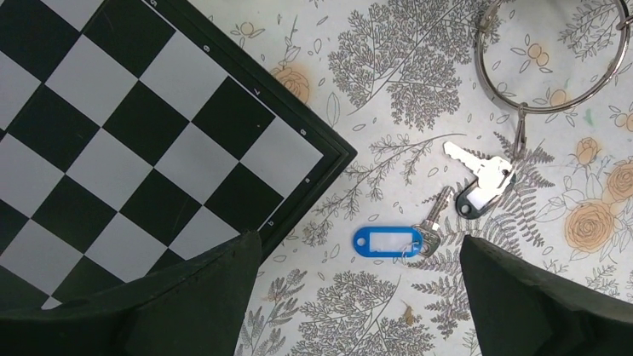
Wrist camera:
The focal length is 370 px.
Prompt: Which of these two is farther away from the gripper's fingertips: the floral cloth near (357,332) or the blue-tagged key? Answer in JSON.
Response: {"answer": "floral cloth"}

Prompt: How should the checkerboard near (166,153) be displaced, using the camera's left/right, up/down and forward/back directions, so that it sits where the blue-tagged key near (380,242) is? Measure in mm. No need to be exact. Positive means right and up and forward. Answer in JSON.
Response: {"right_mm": 128, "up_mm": -57, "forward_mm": 43}

